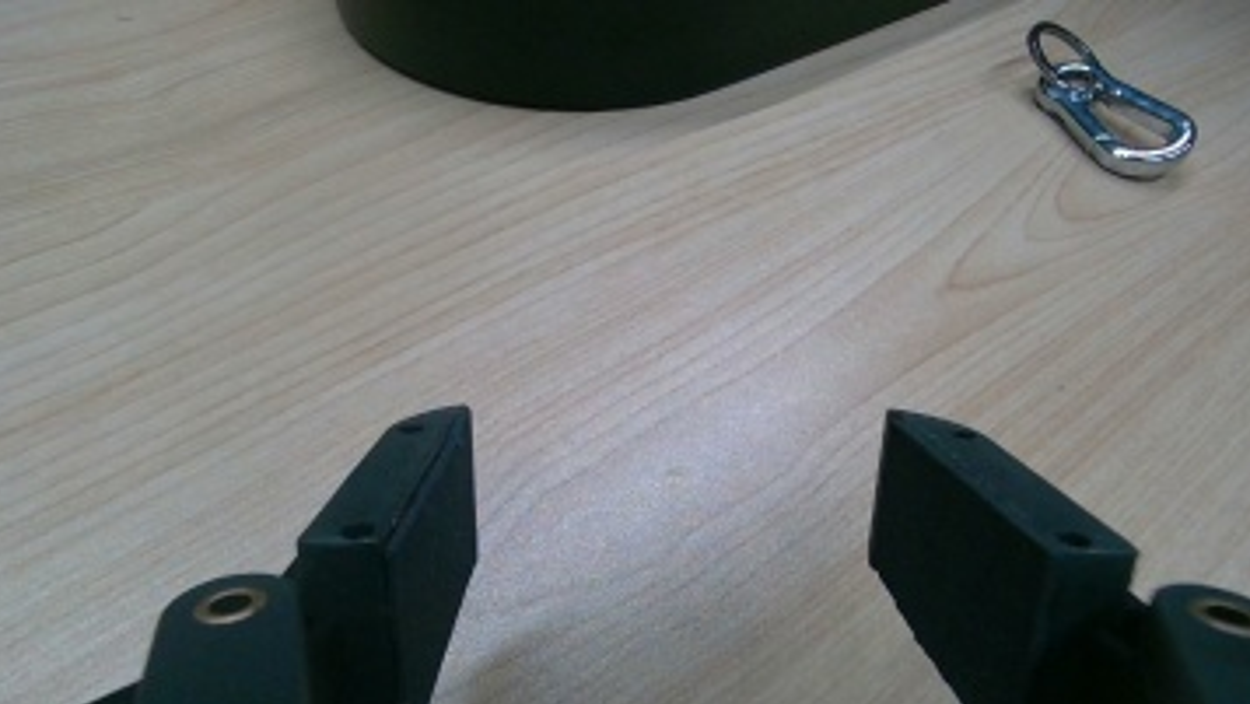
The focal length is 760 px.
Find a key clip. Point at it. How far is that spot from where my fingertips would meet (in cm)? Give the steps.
Where the fingertips would meet: pixel (671, 464), depth: about 11.2 cm
Key clip: pixel (1073, 89), depth: about 21.4 cm
Ahead = object depth - fingertip depth = 21.4 - 11.2 = 10.2 cm
Right of the fingertips: about 12.4 cm
Down from the fingertips: about -10.0 cm
Distance = sqrt(ahead^2 + right^2 + down^2) = sqrt(10.2^2 + 12.4^2 + (-10.0)^2) = 18.9 cm
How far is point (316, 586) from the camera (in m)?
0.07
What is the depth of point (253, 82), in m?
0.21
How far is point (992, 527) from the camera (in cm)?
7.5
